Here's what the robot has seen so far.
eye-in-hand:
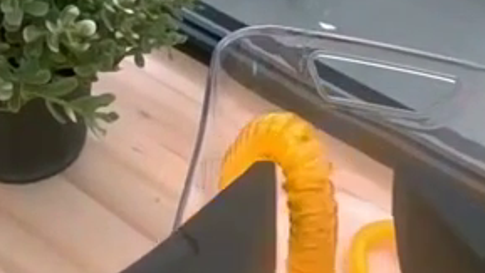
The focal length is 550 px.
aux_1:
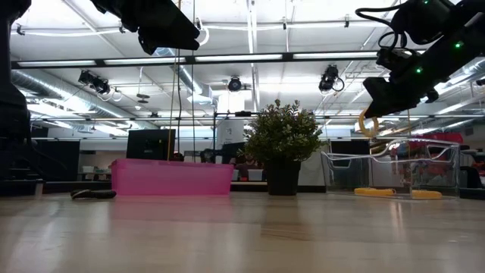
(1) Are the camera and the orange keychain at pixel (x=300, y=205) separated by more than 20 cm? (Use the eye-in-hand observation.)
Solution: no
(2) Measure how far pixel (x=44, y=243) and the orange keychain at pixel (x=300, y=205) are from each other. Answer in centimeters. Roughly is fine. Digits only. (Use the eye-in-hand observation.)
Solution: 21
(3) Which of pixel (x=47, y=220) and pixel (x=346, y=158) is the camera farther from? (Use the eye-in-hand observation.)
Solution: pixel (x=346, y=158)
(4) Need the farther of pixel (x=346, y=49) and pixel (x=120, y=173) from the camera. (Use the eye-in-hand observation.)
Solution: pixel (x=120, y=173)
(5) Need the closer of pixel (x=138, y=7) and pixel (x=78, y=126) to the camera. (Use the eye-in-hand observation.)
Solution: pixel (x=138, y=7)
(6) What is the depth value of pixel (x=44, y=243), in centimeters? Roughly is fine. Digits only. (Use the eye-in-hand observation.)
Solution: 28
